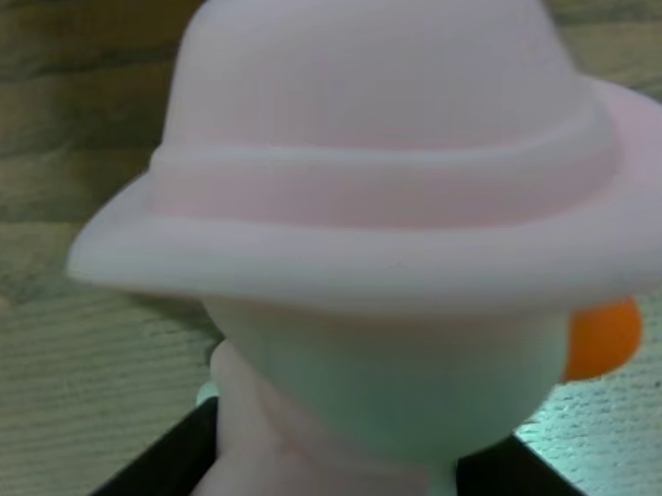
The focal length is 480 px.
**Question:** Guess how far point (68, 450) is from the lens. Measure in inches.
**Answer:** It's about 5.0 inches away.

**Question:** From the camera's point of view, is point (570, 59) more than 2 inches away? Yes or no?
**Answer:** Yes.

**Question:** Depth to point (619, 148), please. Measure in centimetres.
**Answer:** Somewhere near 7.7 centimetres.

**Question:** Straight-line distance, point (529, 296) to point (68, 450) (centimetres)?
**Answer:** It comes to 12.3 centimetres.

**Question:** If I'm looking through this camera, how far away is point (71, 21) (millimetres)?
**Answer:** 81 millimetres from the camera.

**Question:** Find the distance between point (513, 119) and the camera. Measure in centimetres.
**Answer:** I'd say 7.0 centimetres.

